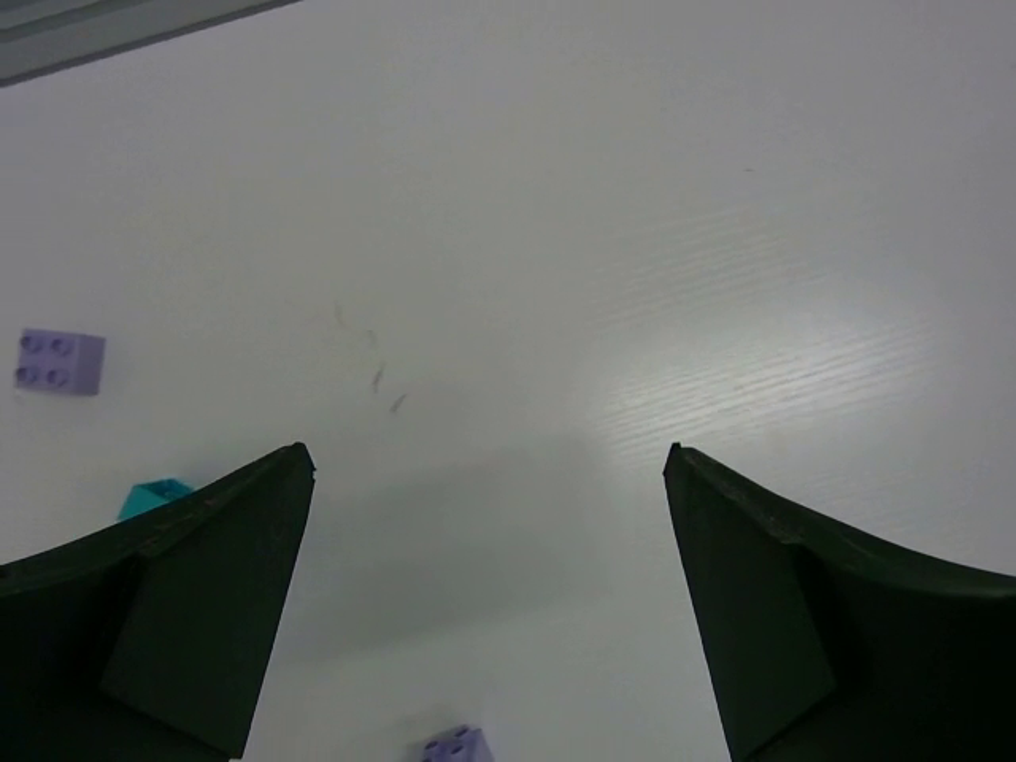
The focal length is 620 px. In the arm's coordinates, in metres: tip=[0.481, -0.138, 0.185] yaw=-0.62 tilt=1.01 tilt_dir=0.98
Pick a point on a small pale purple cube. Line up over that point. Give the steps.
Small pale purple cube: pixel (57, 361)
Where the gripper would land: (519, 463)
Gap right in the image ~ -0.234 m
Gap up in the image ~ 0.054 m
Image right, in the arm's axes = (cos(yaw), sin(yaw)) = (cos(-0.62), sin(-0.62)) = (0.814, -0.581)
Image up, in the arm's axes = (-sin(yaw), cos(yaw)) = (0.581, 0.814)
Move = gap right * image right + gap up * image up = -0.234 * (0.814, -0.581) + 0.054 * (0.581, 0.814) = (-0.159, 0.180) m
New position = tip + move = (0.481, -0.138) + (-0.159, 0.180) = (0.322, 0.042) m
Distance to move = sqrt((-0.159)**2 + 0.180**2) = 0.240 m
Lined up already (within 0.02 m)? 0.240 >= 0.02, so no
